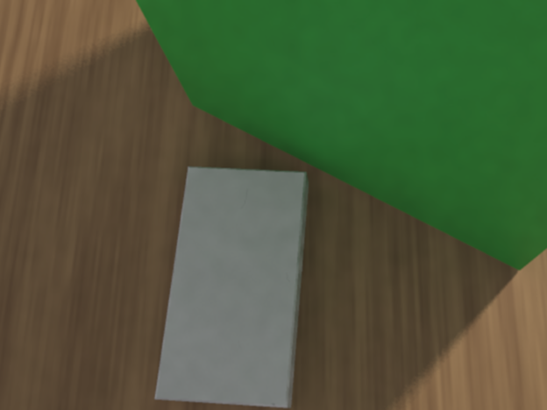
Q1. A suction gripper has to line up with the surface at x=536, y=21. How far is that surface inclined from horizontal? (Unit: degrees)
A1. 90

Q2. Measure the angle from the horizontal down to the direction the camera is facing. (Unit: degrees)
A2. 70

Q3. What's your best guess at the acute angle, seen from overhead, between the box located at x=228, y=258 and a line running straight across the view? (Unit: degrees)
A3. 85

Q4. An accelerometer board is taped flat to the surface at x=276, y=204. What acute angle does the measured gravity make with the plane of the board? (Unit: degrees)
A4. 90

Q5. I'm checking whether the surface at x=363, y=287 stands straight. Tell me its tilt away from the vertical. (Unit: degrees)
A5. 90

